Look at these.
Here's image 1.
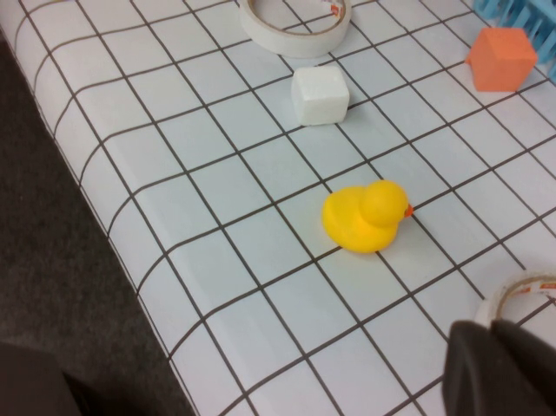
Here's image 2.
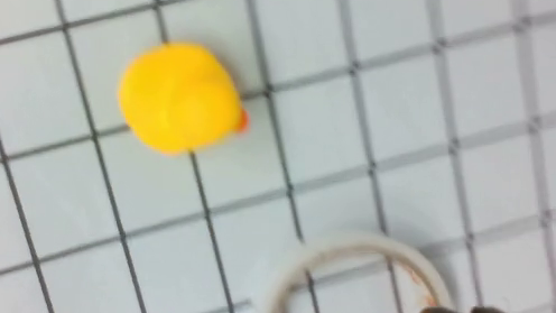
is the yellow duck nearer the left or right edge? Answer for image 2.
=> left
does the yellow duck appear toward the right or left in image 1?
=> right
